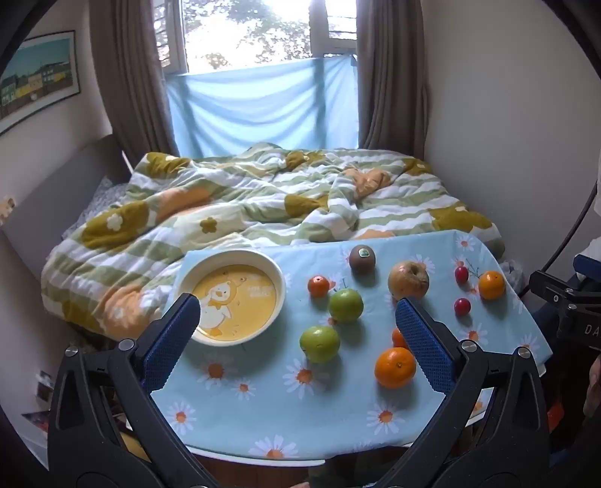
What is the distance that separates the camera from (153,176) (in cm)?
98.6

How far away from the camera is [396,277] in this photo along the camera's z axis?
342 mm

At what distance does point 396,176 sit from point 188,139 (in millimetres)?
1420

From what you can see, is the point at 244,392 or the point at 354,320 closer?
the point at 244,392

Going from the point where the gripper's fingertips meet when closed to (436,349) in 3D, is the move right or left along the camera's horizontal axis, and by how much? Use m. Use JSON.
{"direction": "right", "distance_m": 0.052}

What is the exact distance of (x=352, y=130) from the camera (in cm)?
154.3

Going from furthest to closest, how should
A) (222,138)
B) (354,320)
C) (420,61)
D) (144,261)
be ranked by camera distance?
1. (222,138)
2. (420,61)
3. (144,261)
4. (354,320)

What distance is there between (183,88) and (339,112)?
43.46 inches

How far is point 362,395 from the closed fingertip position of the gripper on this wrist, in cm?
24.2

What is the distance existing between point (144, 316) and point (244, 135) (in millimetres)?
1329

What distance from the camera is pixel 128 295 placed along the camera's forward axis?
2.012 feet

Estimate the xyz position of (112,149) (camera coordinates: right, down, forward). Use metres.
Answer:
(-1.300, -0.557, 1.146)

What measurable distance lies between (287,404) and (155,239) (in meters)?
0.744

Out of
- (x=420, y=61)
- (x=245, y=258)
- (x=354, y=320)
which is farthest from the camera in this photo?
(x=420, y=61)

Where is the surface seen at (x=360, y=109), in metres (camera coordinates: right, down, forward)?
(0.397, -0.779, 1.331)

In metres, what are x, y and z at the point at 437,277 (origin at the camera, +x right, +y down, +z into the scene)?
(0.272, 0.096, 0.390)

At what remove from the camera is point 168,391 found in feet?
0.818

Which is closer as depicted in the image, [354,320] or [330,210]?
[354,320]

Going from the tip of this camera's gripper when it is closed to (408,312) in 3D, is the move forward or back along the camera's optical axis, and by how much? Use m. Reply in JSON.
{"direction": "back", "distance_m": 0.035}

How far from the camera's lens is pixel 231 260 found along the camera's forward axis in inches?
17.42

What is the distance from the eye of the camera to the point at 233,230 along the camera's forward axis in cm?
82.9

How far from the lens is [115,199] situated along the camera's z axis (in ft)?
3.211

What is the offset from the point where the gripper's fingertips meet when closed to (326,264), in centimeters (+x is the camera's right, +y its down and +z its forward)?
(5.4, 3.4, 31.6)

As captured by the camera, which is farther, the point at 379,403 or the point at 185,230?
the point at 185,230

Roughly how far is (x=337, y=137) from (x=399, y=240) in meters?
1.292

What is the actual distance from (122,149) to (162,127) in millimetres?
371

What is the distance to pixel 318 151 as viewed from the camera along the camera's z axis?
1312 millimetres
